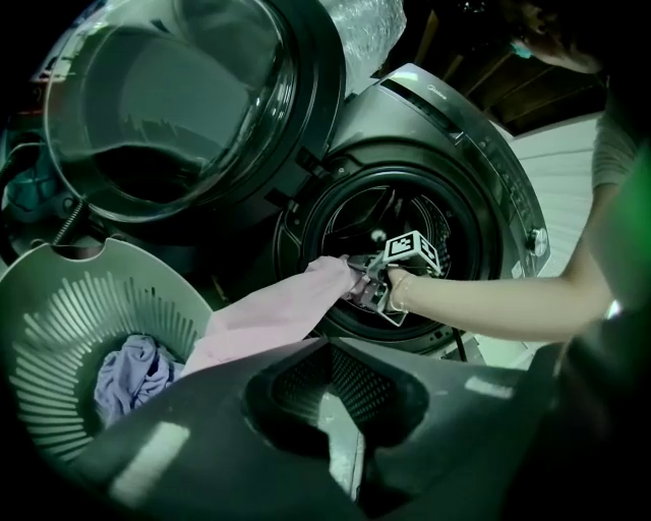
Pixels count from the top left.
Camera-to-spot at pixel x=343, y=327 range, in cm? Approx. 35.9cm
Camera-to-spot at pixel x=371, y=130 range, in cm? Approx. 22.0cm
Camera-to-spot at pixel x=450, y=337 range, in cm? Approx. 29.1cm
Camera-to-spot at pixel x=317, y=200 range, in cm? Approx. 29.8cm
Camera-to-spot at pixel x=297, y=172 range, in cm? Approx. 22.5cm
Camera-to-spot at pixel x=281, y=257 range, in cm? Approx. 35.0cm
How far does the spot at pixel x=358, y=140 lie from the point of view of this shot, in cm? Approx. 23.2cm
What is the Euclidean distance between the spot at pixel x=297, y=172 and the spot at pixel x=343, y=327, in cm? Approx. 34.6cm
